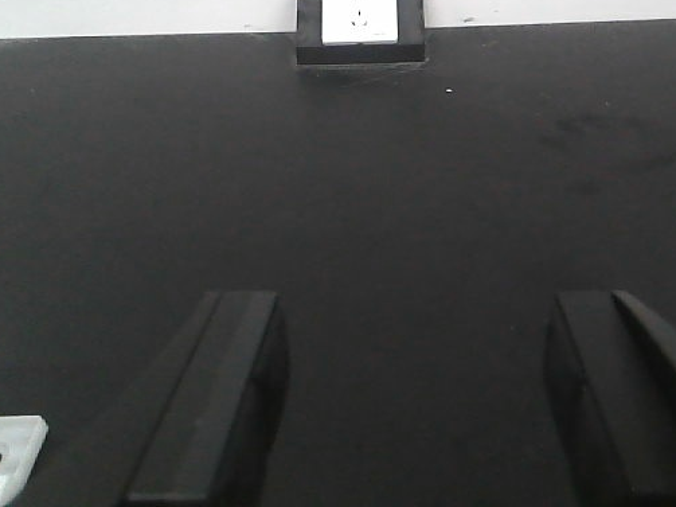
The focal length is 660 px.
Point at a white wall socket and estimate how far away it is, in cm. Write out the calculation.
Pixel: (358, 6)
Opposite edges: (321, 10), (397, 10)
Apparent size = 397 - 321 = 76 px
Actual size ≈ 8.6 cm
Distance = focal length · actual size / apparent size = 660 · 8.6 / 76 = 74.7 cm
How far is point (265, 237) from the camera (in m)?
0.535
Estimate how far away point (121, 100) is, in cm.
70.4
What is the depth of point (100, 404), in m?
0.418
